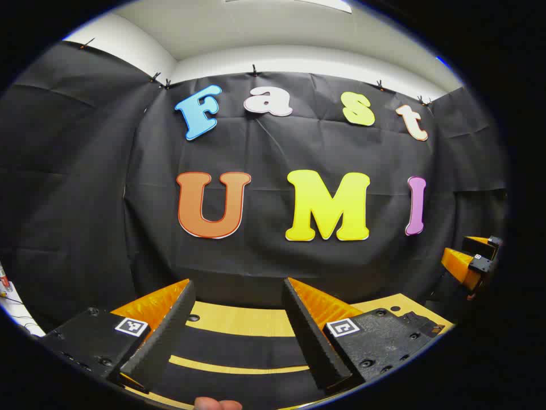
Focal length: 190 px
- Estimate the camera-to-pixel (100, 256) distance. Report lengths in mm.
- About 476 mm.
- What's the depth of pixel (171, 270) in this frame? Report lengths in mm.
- Its depth is about 677 mm.
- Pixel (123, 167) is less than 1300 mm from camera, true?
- yes
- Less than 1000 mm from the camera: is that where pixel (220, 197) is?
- yes
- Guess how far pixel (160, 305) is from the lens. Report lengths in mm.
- The depth is 85 mm.
